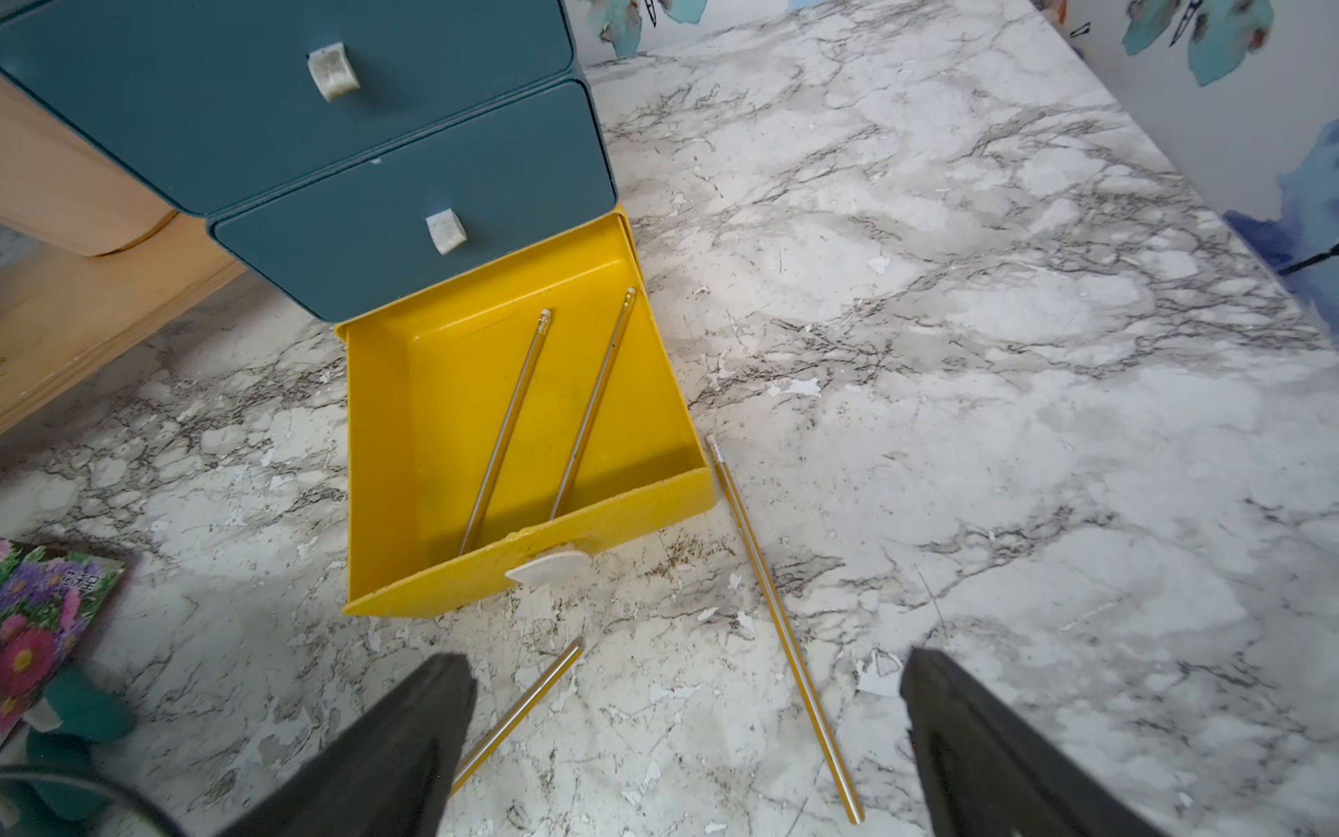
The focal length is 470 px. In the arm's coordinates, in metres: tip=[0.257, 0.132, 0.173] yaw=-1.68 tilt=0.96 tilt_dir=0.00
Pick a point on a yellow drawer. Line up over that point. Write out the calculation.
Yellow drawer: at (436, 578)
Going straight down, the gripper lands at: (726, 684)
Error right in the image ≈ -0.131 m
Error up in the image ≈ 0.040 m
Image right, in the arm's axes = (cos(yaw), sin(yaw)) = (cos(-1.68), sin(-1.68)) = (-0.109, -0.994)
Image up, in the arm's axes = (-sin(yaw), cos(yaw)) = (0.994, -0.109)
Move = error right × image right + error up × image up = -0.131 × (-0.109, -0.994) + 0.040 × (0.994, -0.109) = (0.054, 0.126) m
Target = tip + move = (0.257, 0.132) + (0.054, 0.126) = (0.311, 0.258) m
Distance to move = √(0.054² + 0.126²) = 0.137 m
Lined up already (within 0.02 m)? 0.137 ≥ 0.02, so no
